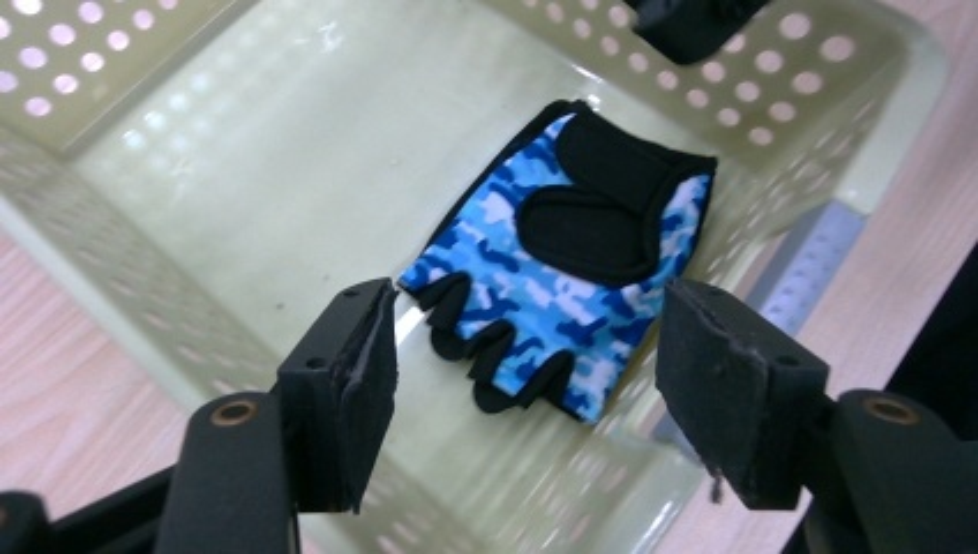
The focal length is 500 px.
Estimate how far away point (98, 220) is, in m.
0.192
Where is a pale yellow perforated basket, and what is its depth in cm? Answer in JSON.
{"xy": [245, 144], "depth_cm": 23.9}
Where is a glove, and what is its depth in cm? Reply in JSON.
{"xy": [561, 243], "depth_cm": 19.4}
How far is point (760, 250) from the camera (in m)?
0.157
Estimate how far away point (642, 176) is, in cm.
19.5
